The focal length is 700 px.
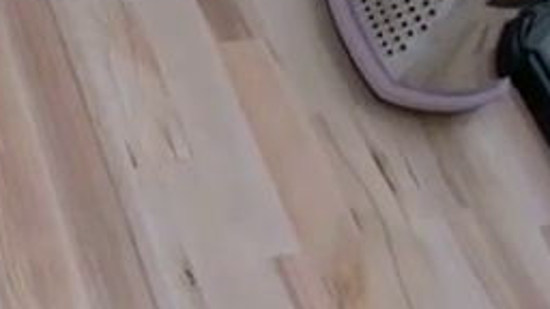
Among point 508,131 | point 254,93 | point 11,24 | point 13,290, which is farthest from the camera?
point 508,131

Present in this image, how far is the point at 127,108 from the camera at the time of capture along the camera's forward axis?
414mm

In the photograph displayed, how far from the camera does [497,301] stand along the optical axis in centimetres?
45.6

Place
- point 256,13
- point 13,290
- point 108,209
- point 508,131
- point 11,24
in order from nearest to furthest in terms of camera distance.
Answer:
1. point 13,290
2. point 108,209
3. point 11,24
4. point 256,13
5. point 508,131

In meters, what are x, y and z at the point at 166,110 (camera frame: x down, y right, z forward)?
(-0.027, -0.066, 0.425)

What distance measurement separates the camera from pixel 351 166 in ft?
1.517

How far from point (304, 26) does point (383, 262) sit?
0.577 feet

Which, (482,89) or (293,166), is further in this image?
(482,89)

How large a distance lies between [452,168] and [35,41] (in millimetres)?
284

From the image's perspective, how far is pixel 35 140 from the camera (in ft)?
1.237

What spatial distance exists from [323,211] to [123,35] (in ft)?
0.542

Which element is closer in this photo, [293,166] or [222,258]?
[222,258]

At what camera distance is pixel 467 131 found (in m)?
0.522

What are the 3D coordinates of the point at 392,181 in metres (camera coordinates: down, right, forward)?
(0.019, 0.072, 0.470)

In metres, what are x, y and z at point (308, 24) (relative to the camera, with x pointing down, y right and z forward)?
(-0.089, 0.020, 0.511)

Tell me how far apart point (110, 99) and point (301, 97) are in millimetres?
129

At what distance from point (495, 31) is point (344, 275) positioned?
17.3 cm

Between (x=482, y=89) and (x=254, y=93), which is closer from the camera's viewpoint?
(x=254, y=93)

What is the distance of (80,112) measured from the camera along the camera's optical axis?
0.398 m

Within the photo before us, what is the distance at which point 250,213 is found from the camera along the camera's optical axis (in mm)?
413

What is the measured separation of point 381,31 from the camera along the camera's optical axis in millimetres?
479

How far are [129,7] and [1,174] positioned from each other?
0.151 metres

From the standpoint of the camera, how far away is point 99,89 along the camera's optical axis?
1.353 feet
